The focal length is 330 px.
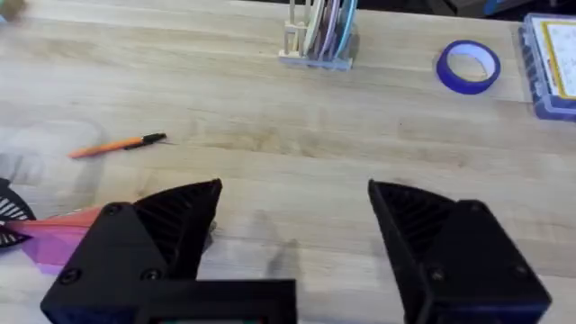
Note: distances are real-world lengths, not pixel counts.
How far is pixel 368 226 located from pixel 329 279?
0.09m

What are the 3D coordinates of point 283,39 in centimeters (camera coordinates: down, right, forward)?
(-21.5, -1.6, 59.8)

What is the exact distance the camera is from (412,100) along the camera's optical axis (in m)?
0.55

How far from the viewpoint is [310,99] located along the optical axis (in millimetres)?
547

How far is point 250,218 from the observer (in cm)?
46.9

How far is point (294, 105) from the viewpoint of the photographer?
542 mm

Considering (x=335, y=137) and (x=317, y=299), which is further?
(x=335, y=137)

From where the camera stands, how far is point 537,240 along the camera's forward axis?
454 millimetres

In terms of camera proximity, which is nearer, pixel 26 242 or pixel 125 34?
pixel 26 242

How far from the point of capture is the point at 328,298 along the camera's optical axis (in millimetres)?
428

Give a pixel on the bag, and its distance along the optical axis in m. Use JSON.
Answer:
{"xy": [54, 229], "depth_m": 0.372}

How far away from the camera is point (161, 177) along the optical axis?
0.49m

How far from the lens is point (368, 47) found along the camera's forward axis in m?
0.59

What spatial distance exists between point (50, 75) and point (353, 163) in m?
0.54

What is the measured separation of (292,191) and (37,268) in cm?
36.0

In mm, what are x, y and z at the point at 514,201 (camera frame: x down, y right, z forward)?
(63, 323, 477)

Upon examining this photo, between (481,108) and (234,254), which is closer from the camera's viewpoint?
(234,254)

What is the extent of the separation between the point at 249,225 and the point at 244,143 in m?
0.13
